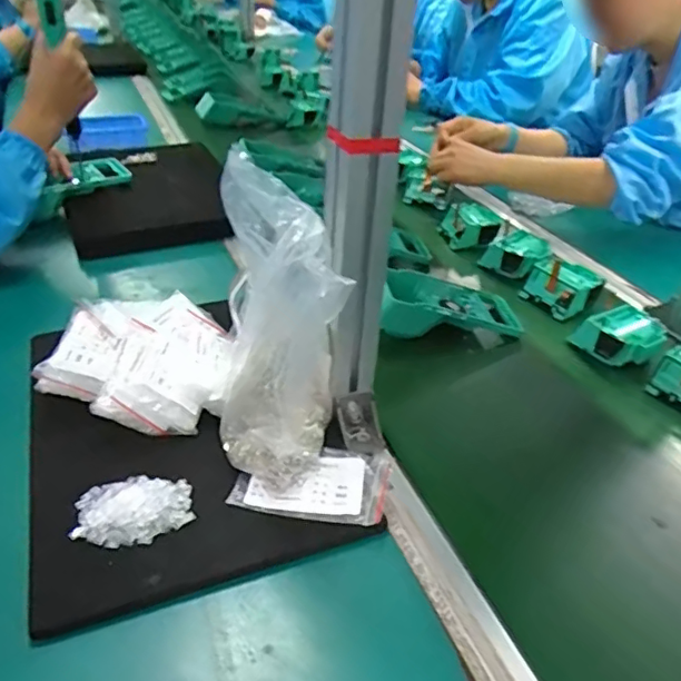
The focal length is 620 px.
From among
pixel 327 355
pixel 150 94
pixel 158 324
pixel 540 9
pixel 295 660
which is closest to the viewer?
pixel 295 660

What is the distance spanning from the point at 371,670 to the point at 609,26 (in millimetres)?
1006

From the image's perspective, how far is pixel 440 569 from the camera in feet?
1.481

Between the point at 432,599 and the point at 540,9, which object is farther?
the point at 540,9

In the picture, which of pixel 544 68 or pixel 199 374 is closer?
pixel 199 374

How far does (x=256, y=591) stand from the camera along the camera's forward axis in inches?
16.28

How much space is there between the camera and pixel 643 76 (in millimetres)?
1000

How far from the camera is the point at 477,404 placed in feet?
2.056

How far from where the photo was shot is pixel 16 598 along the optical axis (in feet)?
1.329

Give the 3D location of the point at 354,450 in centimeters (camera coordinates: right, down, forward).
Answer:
(1.2, 9.4, 53.3)

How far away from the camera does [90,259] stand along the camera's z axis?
0.795 meters

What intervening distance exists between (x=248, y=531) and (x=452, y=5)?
1.707 m

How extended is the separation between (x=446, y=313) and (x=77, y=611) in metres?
0.453

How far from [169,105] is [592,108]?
3.164 feet

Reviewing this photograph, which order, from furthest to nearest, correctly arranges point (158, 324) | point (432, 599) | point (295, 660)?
point (158, 324)
point (432, 599)
point (295, 660)

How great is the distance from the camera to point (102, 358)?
22.19 inches

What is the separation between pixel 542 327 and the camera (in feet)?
2.393

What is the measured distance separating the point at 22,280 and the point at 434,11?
1423mm

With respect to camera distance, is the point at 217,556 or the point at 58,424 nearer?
the point at 217,556

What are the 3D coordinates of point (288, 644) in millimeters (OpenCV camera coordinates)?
(-32, 190, 389)

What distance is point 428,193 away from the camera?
1.044 meters

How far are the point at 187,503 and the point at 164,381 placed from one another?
11.3 cm

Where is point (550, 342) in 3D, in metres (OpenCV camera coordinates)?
(0.238, 0.002, 0.706)
